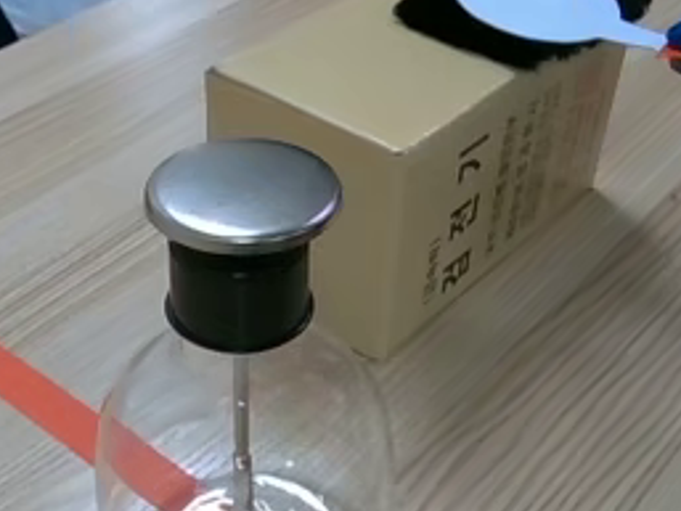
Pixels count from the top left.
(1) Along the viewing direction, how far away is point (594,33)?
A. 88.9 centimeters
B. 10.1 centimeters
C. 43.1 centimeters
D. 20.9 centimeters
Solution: C
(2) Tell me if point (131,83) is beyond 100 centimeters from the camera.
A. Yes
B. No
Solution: B
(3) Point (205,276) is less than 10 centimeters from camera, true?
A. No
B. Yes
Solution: A
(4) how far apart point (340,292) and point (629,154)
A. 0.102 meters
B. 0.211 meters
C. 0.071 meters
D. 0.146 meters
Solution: B
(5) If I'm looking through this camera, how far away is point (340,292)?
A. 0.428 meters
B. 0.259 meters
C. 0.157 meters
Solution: A
